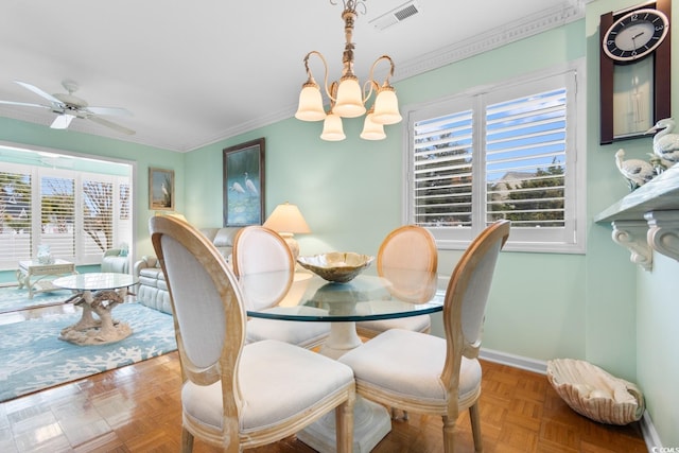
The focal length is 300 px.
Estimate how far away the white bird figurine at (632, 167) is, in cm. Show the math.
Edge pixels: (620, 148), (642, 185)
True size: about 21.1 cm
Size in pixels = sqrt((642 - 620)^2 + (185 - 148)^2) = 43 px
Depth = focal length * true size / size in pixels = 300 * 21.1 / 43 = 147.2 cm
